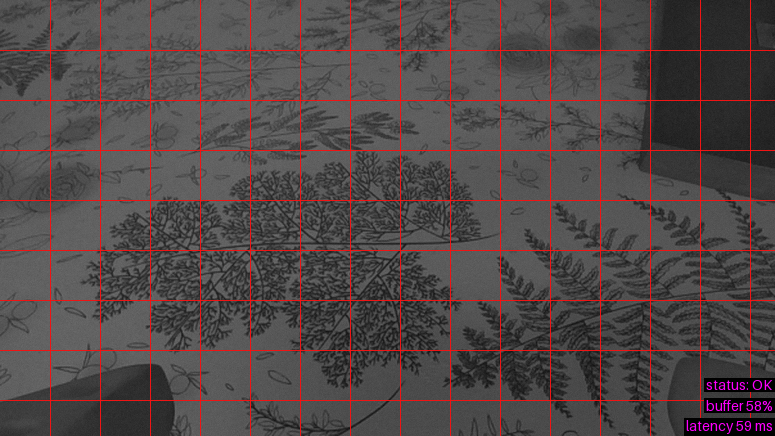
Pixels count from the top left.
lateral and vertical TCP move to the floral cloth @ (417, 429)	Left 0.0 cm, down 6.0 cm.
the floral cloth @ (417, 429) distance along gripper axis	4.2 cm.
